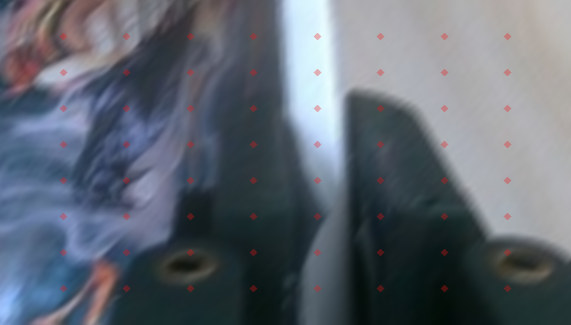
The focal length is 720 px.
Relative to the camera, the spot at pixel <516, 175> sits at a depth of 21 centimetres.
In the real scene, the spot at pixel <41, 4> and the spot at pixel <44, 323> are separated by 11 centimetres, point to point.
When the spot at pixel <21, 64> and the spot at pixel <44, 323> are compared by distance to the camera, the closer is the spot at pixel <44, 323>.
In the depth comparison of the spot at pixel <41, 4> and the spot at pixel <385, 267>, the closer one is the spot at pixel <385, 267>.
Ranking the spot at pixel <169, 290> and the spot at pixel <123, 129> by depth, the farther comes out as the spot at pixel <123, 129>.
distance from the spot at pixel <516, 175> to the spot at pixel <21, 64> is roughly 15 centimetres
